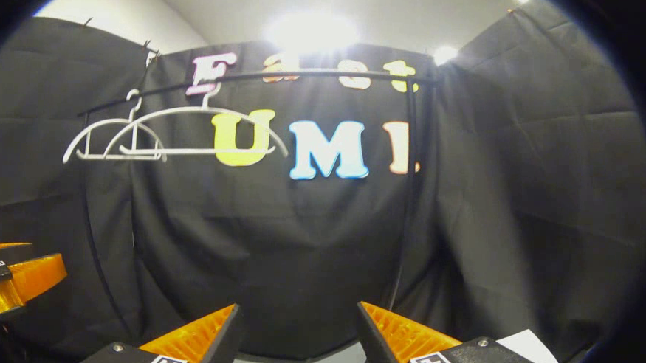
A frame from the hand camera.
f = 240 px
Seen from the camera, the spot at (330, 83) lies at a depth of 44.5 inches.
In this image, the depth of the spot at (148, 207) is roughly 37.9 inches.
Straight-line distance, the spot at (404, 90) to the spot at (330, 32): 63.7 inches.
The estimated depth of the spot at (330, 32) from the camera is 82.4 inches.
The distance from the camera to the spot at (426, 242) is 39.3 inches.
Relative to the camera, the spot at (404, 90) sits at a depth of 44.8 inches.
